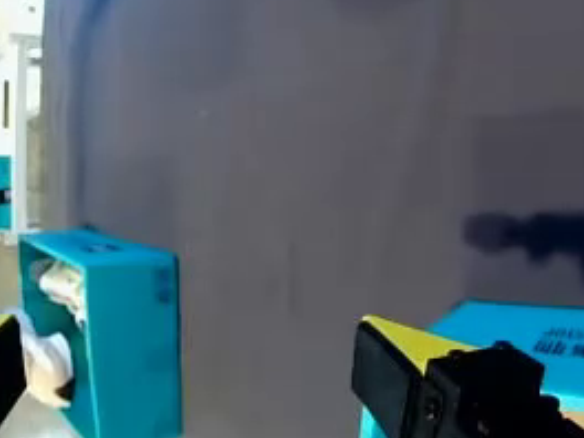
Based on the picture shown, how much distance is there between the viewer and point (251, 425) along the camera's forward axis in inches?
21.89

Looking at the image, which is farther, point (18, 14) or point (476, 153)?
point (18, 14)

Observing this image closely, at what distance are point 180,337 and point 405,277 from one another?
38.0 cm

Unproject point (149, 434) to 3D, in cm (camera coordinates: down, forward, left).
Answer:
(33.1, 62.8, 19.4)

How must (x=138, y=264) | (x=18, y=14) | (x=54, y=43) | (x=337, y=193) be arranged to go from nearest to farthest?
(x=337, y=193), (x=138, y=264), (x=54, y=43), (x=18, y=14)

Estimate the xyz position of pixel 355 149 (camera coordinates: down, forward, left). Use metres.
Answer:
(-0.062, 0.424, -0.059)

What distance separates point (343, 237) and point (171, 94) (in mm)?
342

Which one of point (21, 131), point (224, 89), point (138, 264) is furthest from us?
point (21, 131)

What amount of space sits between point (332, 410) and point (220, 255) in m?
0.234

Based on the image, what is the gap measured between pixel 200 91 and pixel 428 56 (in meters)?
0.322

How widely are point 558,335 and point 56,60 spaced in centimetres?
111.3

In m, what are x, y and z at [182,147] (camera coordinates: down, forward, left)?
(-0.096, 0.612, 0.147)

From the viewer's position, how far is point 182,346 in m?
0.650

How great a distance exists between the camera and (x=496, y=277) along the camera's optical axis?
0.341 m

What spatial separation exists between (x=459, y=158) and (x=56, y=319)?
82.4 centimetres

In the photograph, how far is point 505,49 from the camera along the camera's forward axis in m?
0.315

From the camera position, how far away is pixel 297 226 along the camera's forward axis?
18.94 inches

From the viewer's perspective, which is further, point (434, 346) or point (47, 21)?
point (47, 21)

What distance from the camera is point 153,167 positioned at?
67.1 cm

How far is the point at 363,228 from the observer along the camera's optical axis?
0.425 m

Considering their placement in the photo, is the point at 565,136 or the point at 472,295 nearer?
the point at 565,136

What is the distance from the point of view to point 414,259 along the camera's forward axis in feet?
1.283

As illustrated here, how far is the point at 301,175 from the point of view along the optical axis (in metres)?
0.471
